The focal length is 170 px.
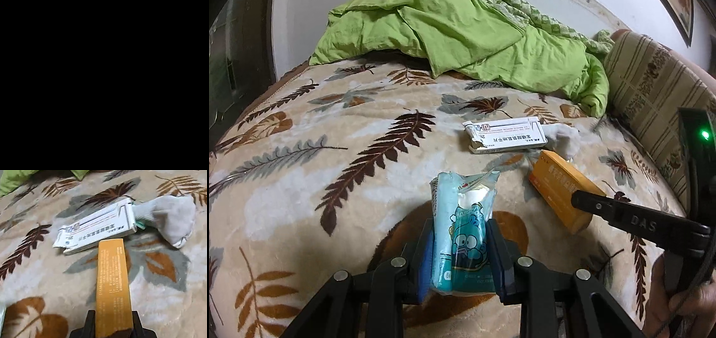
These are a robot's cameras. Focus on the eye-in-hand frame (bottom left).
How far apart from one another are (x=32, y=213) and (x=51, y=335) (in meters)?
0.315

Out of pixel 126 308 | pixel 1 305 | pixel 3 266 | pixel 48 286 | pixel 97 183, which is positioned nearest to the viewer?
pixel 126 308

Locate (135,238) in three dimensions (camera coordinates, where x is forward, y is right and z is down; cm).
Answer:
(23.2, 4.4, -2.2)

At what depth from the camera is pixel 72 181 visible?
17.99 inches

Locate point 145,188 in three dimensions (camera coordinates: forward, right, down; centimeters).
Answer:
(32.4, 8.4, -13.7)

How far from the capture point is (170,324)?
137mm

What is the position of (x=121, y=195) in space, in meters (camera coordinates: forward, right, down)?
(0.324, 0.035, -0.117)

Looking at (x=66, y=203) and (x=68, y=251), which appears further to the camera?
(x=66, y=203)

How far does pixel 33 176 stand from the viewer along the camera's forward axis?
591 millimetres

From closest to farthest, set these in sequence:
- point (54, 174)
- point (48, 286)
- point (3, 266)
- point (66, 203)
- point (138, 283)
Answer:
point (138, 283), point (48, 286), point (3, 266), point (66, 203), point (54, 174)

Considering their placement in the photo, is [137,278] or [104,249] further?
[137,278]

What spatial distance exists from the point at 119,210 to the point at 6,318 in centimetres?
21.2

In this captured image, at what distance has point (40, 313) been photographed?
18.8cm

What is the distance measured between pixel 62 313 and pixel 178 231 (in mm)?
164

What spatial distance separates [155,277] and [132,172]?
0.328 m

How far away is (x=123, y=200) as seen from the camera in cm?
22.2

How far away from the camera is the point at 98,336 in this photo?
0.091 metres

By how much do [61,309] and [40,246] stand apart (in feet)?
0.452

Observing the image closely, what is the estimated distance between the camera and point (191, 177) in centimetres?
32.3

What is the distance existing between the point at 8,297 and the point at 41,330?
0.091 meters

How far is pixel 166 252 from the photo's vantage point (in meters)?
0.199

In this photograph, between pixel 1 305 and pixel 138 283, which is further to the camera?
pixel 138 283

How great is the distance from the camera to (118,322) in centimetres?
9.5
